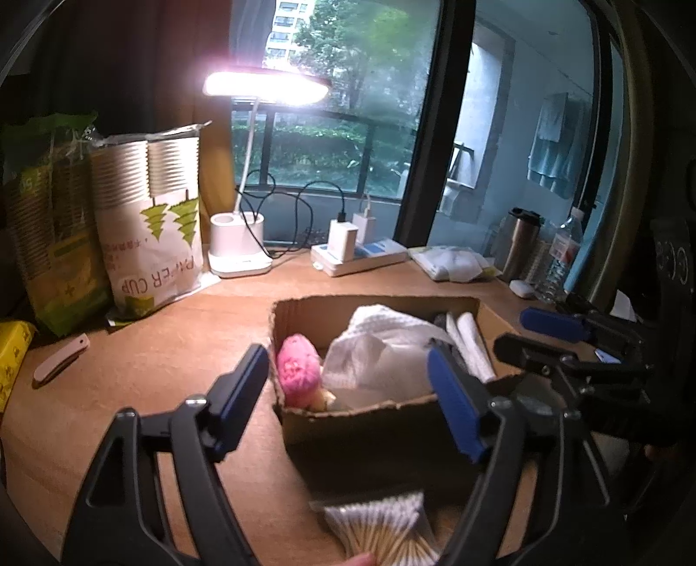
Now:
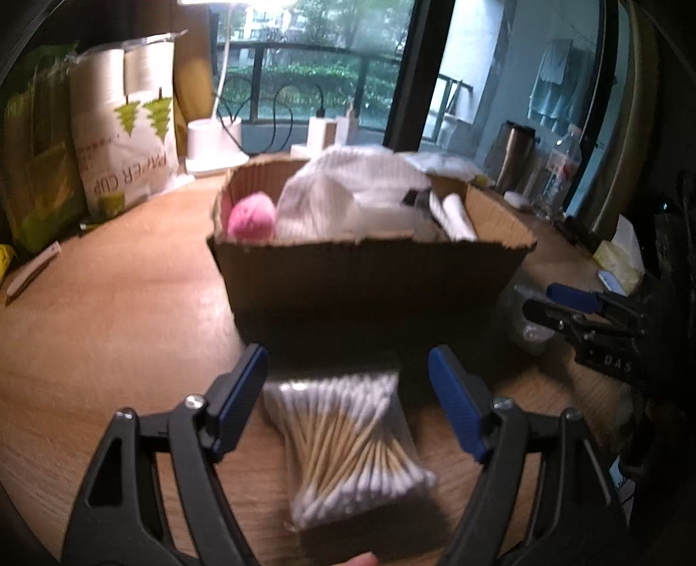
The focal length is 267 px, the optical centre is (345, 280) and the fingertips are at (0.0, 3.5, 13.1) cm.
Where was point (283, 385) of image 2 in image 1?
[340, 509]
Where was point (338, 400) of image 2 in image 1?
[382, 517]
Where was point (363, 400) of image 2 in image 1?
[400, 515]
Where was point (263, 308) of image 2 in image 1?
[312, 439]
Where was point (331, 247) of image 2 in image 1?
[377, 411]
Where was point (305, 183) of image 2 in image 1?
[349, 344]
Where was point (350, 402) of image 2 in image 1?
[391, 518]
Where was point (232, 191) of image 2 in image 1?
[276, 334]
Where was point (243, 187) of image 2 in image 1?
[282, 323]
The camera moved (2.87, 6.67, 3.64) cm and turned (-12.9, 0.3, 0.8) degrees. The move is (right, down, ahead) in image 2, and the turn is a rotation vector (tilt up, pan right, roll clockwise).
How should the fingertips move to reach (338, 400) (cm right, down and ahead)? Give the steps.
In image 1: (382, 517)
Lens distortion: too large to triangulate
Depth ≈ 11.7 cm
Right of the camera ≈ -0.3 cm
Down from the camera ≈ 5.7 cm
From the fingertips = (right, down, depth) - fingertips = (-0.3, 5.7, 11.7) - (0.0, 3.5, 13.1) = (-0.3, 2.2, -1.4) cm
Is that point where the fingertips would close? maybe
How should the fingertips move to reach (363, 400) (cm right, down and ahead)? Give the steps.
In image 1: (400, 515)
Lens distortion: too large to triangulate
Depth ≈ 11.7 cm
Right of the camera ≈ 0.8 cm
Down from the camera ≈ 5.7 cm
From the fingertips = (right, down, depth) - fingertips = (0.8, 5.7, 11.7) - (0.0, 3.5, 13.1) = (0.8, 2.2, -1.4) cm
Is that point where the fingertips would close? maybe
